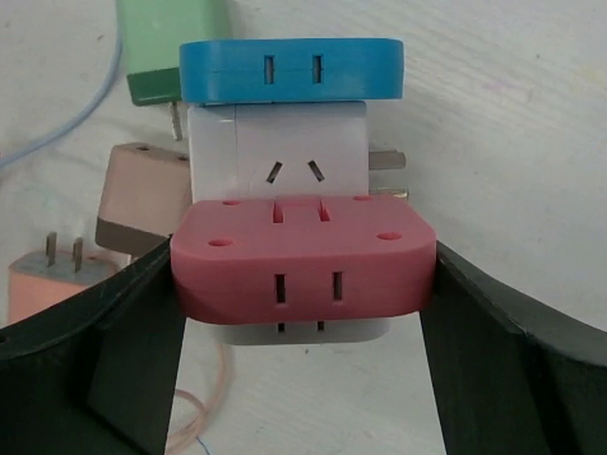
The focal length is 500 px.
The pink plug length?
Probably 2.4 inches.
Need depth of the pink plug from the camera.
Roughly 4.4 inches from the viewpoint.
